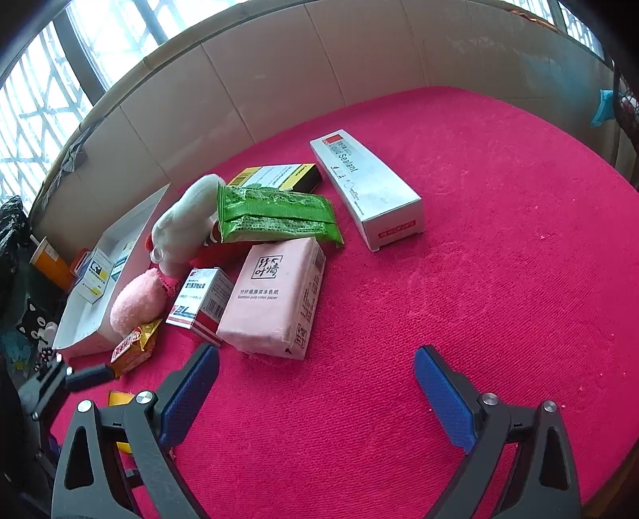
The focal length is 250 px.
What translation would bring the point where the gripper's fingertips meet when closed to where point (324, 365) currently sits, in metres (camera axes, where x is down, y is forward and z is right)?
(0.014, 0.002, 0.004)

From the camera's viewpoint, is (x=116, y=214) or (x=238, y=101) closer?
(x=238, y=101)

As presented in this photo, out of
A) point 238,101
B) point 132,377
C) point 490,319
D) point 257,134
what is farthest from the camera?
point 257,134

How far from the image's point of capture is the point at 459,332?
0.369 feet

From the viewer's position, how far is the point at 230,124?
38.4cm

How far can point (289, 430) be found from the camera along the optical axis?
0.114 metres

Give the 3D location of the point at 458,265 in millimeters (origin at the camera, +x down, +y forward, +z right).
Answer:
(-6, 135, 89)

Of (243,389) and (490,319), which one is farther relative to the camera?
(243,389)

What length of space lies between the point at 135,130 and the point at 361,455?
58.4cm

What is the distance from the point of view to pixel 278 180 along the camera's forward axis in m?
0.231

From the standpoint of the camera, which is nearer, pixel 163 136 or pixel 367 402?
pixel 367 402

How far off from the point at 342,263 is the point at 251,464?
0.470 ft

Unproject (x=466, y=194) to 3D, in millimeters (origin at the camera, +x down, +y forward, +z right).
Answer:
(-66, 165, 122)

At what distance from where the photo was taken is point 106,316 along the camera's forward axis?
19.3 centimetres

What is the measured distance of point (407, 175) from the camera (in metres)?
0.204

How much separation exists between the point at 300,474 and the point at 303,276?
112 millimetres

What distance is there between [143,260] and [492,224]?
1.253 ft

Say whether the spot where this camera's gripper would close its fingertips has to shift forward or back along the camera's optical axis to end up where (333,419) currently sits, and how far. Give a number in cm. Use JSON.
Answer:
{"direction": "back", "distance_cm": 1.9}

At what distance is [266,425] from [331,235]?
5.17 inches

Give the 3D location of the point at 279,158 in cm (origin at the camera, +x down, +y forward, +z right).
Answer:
(-17.1, 32.9, -5.4)

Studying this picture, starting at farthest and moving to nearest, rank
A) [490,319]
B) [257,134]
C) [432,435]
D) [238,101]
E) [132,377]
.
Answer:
1. [257,134]
2. [238,101]
3. [132,377]
4. [490,319]
5. [432,435]

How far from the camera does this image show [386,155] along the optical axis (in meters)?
0.237

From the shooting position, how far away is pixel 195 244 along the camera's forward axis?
0.191 meters

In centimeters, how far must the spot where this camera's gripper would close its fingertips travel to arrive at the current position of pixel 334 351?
1.2

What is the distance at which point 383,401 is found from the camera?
10.8 centimetres

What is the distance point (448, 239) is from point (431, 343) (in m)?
0.074

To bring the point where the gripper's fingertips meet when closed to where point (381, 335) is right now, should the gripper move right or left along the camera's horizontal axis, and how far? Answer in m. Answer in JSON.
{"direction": "right", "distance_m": 0.035}
